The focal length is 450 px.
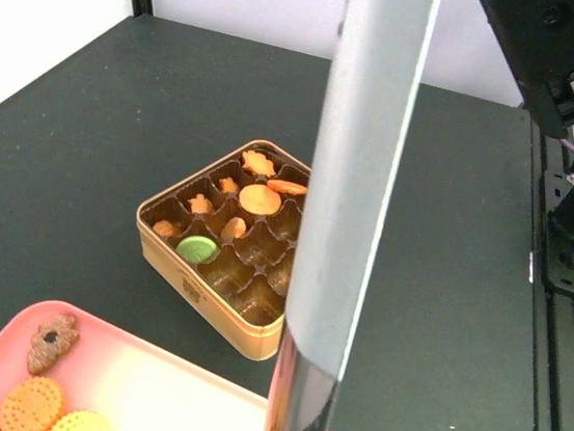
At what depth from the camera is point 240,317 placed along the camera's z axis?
359mm

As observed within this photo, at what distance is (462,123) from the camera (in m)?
0.68

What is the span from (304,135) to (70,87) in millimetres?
356

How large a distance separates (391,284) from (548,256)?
0.18m

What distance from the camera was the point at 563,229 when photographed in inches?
20.35

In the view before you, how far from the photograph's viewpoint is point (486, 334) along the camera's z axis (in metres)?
0.44

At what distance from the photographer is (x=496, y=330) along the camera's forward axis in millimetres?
441

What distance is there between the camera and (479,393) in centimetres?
39.7

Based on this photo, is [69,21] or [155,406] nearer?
[155,406]

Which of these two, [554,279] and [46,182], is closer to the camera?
[554,279]

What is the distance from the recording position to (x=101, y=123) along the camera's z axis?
23.62 inches

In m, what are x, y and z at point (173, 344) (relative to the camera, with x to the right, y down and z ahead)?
(-0.101, 0.114, 0.395)

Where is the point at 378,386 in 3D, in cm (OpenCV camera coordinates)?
(7.8, 14.7, 39.1)

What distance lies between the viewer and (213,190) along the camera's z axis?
1.548 ft

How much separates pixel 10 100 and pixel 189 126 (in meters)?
0.26

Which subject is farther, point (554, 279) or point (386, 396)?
point (554, 279)

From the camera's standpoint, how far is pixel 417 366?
0.41 meters

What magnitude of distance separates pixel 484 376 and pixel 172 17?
2.700ft

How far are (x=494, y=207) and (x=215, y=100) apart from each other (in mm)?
404

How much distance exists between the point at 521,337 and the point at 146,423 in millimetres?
348

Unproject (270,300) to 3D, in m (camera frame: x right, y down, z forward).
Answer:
(-0.015, 0.075, 0.399)

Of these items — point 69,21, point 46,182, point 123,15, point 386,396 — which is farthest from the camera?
point 123,15

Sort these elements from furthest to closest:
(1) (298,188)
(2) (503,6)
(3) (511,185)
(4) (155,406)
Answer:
(3) (511,185)
(1) (298,188)
(4) (155,406)
(2) (503,6)
